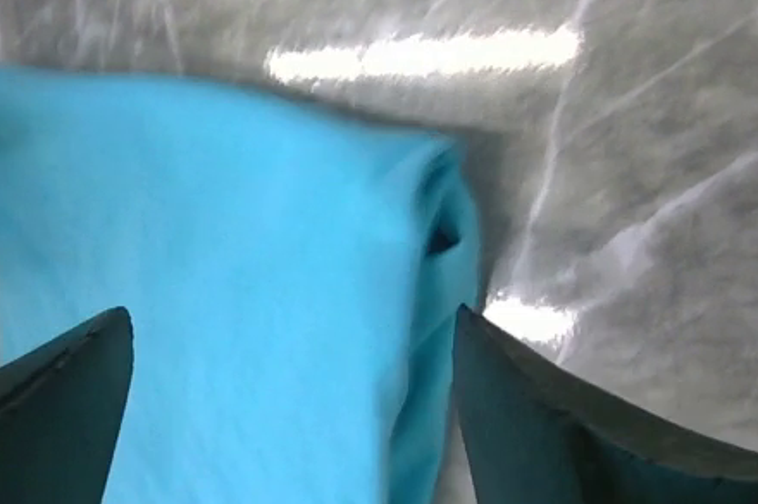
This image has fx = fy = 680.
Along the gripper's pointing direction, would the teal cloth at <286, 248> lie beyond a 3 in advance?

No.

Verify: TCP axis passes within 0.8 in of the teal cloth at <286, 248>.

No.

